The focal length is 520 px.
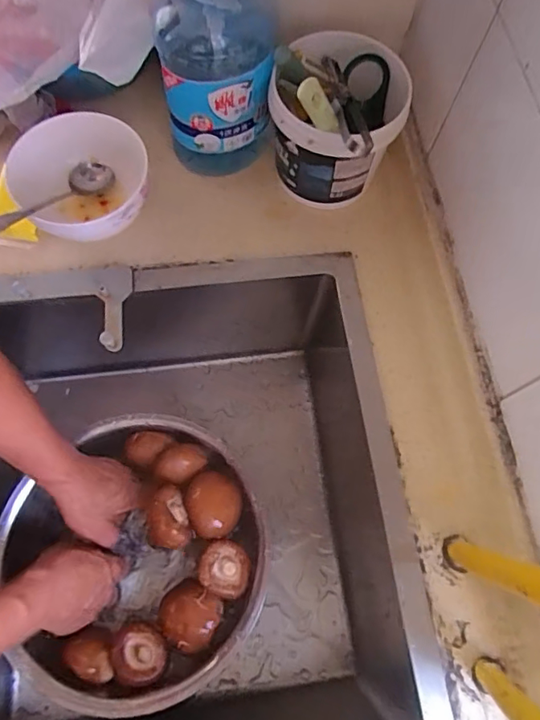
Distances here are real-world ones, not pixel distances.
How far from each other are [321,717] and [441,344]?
0.403 m

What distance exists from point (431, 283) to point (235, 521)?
0.317 metres

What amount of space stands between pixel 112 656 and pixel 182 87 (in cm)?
53.9

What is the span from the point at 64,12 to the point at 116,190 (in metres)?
0.169

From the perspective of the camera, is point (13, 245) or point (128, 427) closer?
point (13, 245)

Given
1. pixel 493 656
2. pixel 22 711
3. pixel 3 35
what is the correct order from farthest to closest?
pixel 22 711, pixel 3 35, pixel 493 656

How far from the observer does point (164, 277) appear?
505 millimetres

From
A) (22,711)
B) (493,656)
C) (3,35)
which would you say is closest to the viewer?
(493,656)

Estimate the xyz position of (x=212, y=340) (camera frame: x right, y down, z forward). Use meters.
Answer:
(-0.071, -0.026, 0.641)

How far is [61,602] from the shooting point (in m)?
0.485

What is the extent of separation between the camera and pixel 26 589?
0.440 m

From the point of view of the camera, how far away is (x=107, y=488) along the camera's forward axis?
0.525 metres

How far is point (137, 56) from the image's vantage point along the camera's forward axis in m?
0.449

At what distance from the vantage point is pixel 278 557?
0.621 m

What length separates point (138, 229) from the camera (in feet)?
1.721

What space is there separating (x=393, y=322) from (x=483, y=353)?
0.089 m

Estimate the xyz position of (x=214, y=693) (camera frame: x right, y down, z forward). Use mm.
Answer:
(-59, 354, 574)

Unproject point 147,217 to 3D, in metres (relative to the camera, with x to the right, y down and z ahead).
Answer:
(-0.127, -0.149, 0.528)

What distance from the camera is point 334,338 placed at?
2.288 feet

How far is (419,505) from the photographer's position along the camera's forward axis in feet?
1.478

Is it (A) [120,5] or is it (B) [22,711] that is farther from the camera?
(B) [22,711]

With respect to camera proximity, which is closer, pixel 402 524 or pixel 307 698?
pixel 402 524

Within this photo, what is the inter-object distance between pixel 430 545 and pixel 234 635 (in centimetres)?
21.5
